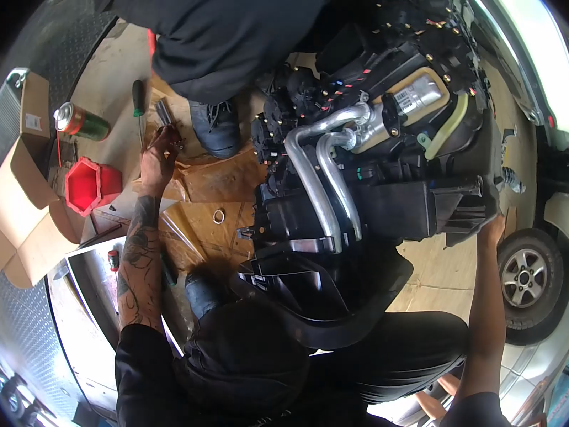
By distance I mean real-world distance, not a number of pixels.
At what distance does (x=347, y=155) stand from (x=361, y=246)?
0.421ft

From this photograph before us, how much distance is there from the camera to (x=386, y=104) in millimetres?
211

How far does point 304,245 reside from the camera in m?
0.228

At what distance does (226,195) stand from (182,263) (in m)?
0.223

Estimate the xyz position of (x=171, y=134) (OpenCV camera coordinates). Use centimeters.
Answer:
(-28.4, -20.2, 47.2)

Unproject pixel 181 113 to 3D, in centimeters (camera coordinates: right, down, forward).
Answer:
(-27.3, -26.5, 48.8)

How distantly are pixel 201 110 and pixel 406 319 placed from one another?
0.610m

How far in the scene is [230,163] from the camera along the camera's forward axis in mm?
541

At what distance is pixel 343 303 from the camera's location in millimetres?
175

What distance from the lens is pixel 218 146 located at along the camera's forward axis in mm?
481

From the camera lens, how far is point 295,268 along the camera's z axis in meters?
0.216

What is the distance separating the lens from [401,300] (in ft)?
2.649

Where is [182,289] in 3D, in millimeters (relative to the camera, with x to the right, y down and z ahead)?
(-294, 211, 547)

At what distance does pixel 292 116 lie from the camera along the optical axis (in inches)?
11.62

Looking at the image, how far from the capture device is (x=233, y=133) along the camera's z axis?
48.6 centimetres
